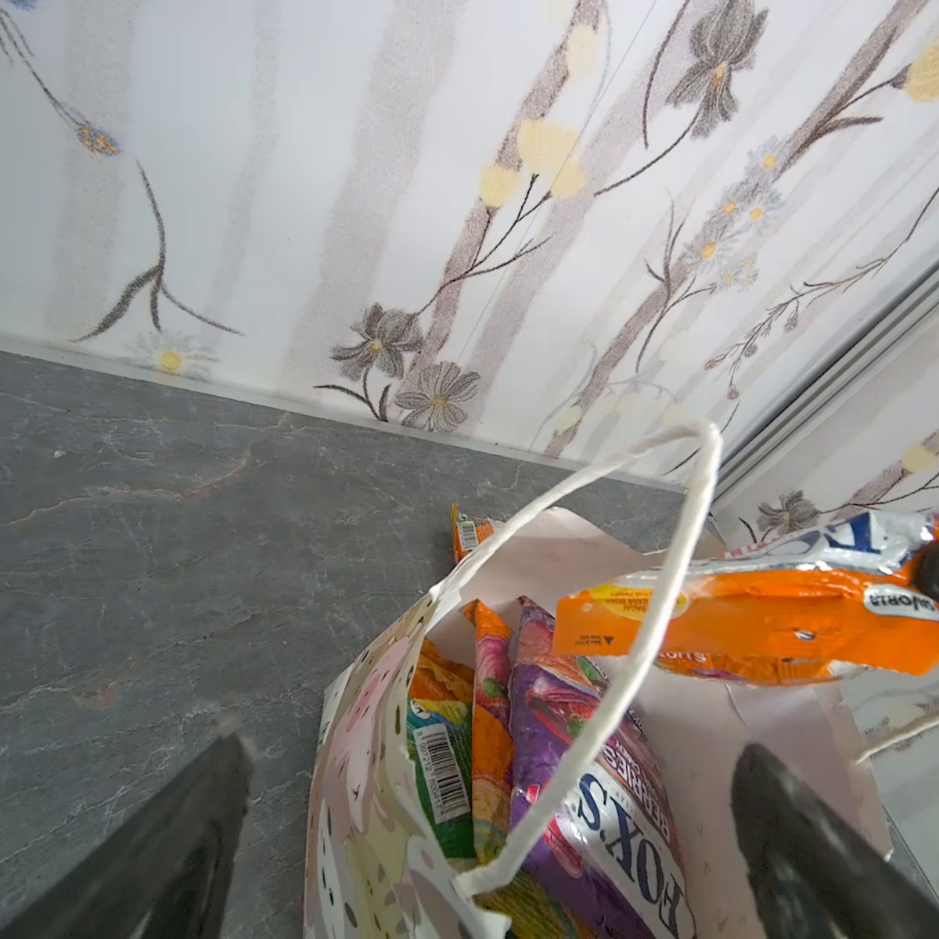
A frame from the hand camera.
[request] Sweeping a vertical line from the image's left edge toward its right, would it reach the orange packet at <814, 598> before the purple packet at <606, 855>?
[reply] no
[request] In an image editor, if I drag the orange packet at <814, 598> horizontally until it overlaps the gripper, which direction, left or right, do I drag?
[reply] left
